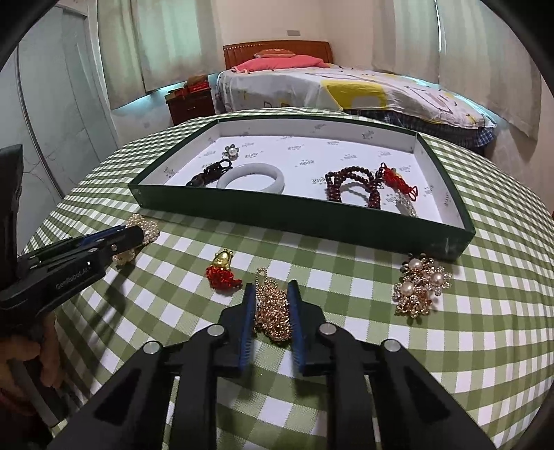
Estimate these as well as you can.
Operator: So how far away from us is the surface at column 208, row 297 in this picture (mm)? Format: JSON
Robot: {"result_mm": 134}
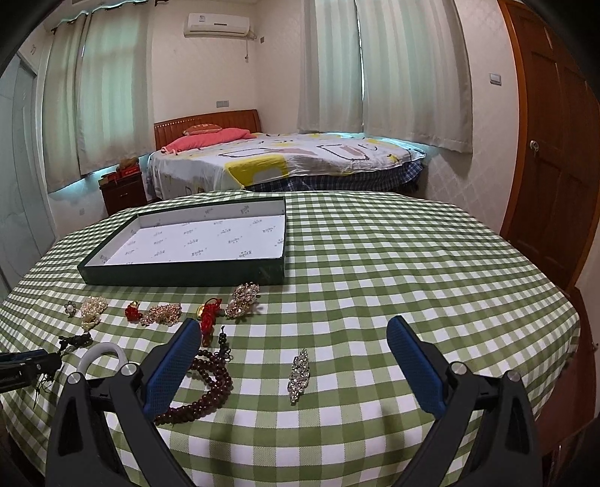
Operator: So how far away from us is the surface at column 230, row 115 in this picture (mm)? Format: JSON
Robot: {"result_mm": 2437}
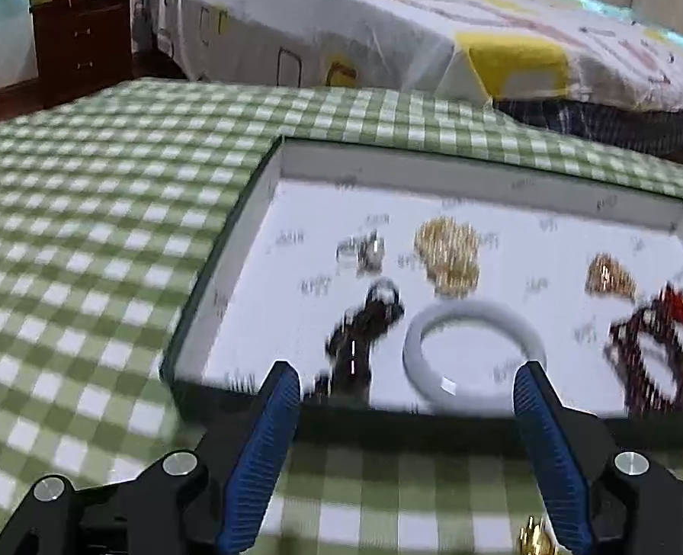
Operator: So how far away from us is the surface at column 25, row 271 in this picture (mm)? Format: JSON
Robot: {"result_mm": 247}
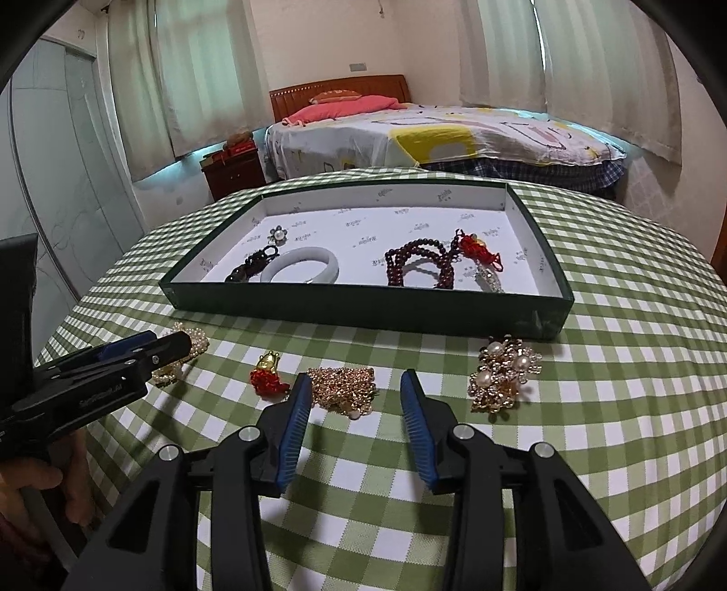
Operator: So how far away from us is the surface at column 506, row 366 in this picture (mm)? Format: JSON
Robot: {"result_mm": 127}
